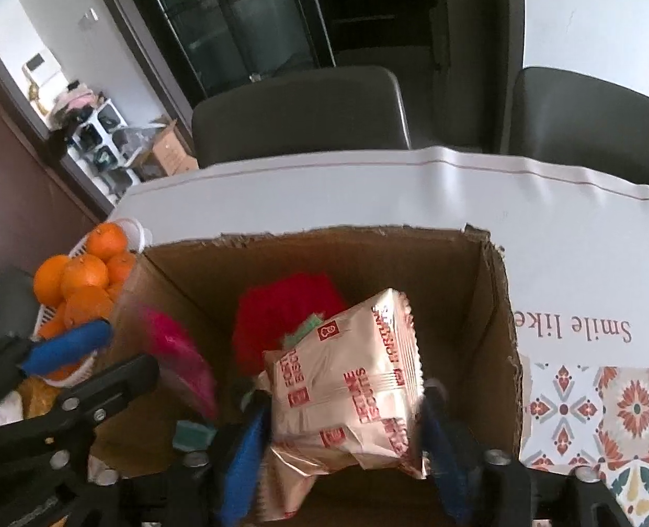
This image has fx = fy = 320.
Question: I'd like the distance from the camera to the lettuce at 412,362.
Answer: I'd need a view that shows the lettuce, and this one doesn't.

Question: How far is the tan fortune biscuit bag from me, looking through this camera?
Answer: 3.7 in.

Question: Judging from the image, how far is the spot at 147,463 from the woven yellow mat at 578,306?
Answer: This photo doesn't show any woven yellow mat.

